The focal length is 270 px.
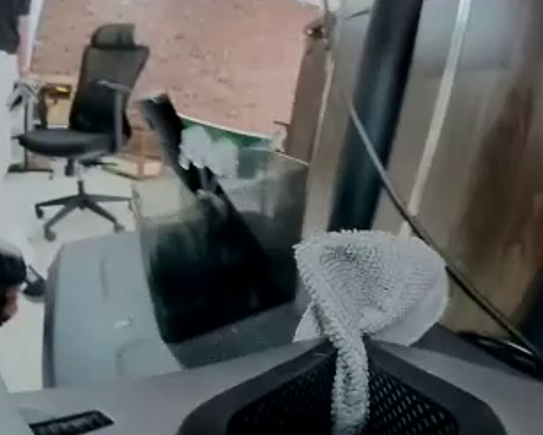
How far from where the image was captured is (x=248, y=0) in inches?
133.74

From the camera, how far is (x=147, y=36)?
321.4cm

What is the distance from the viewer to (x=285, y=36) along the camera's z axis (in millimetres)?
3770

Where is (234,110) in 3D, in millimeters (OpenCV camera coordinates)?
(-619, -1623, 4016)

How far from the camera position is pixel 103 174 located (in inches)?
116.94

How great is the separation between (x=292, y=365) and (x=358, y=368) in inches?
1.01

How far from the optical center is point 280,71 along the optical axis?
13.074 feet

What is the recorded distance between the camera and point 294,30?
377.6 centimetres

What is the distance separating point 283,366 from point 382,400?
38mm

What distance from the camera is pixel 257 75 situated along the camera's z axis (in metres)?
3.905

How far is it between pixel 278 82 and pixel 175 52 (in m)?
1.607

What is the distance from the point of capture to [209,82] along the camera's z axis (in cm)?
373.5

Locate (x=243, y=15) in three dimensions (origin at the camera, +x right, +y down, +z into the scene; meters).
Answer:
(-0.588, -2.979, 3.471)

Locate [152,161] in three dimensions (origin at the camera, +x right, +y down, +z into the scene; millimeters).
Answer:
(-1399, -624, 3118)

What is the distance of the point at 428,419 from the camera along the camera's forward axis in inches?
2.32

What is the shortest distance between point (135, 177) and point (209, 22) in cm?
241.2

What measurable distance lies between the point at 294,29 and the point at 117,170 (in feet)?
10.852
